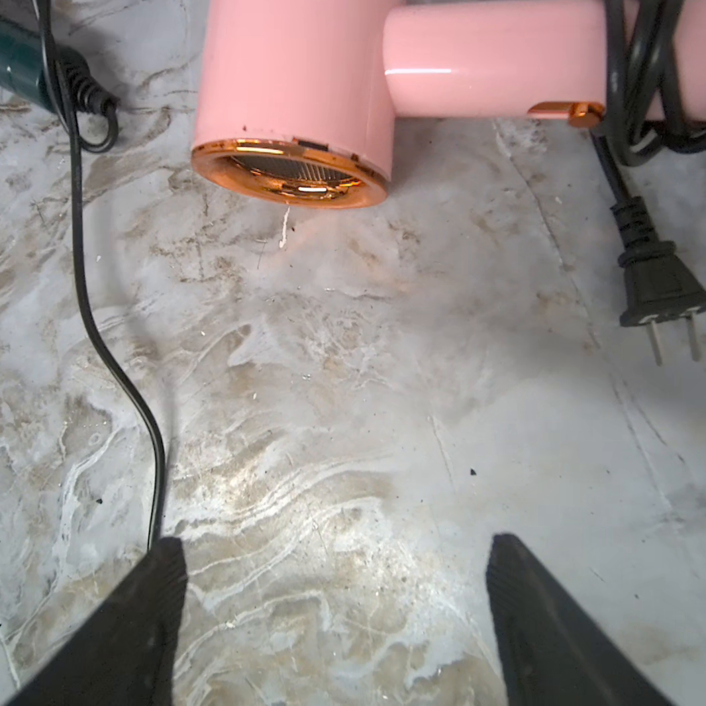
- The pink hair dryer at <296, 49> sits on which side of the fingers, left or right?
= left
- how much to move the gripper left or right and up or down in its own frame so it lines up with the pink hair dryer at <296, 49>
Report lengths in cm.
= left 1.4 and up 9.2
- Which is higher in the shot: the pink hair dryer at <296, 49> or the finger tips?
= the pink hair dryer at <296, 49>
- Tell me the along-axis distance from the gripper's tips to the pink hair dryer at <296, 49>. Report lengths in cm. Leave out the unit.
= 9.4
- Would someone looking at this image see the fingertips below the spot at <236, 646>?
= no
